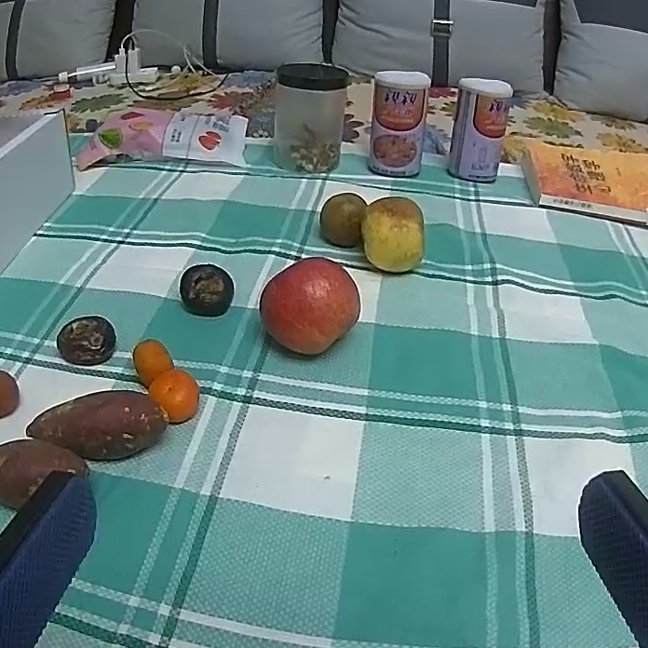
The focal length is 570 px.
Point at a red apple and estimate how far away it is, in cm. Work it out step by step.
Position in the image: (312, 302)
Endpoints: (271, 337), (347, 273)
Size in the image = √((347 − 271)² + (337 − 273)²) = 99 px
Physical size ≈ 6.7 cm
Distance from the camera = focal length × physical size / size in the image = 570 × 6.7 / 99 = 38.6 cm
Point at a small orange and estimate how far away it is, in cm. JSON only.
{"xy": [172, 390], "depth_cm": 33.8}
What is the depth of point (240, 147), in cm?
70.1
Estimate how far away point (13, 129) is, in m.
0.541
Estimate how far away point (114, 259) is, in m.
0.498
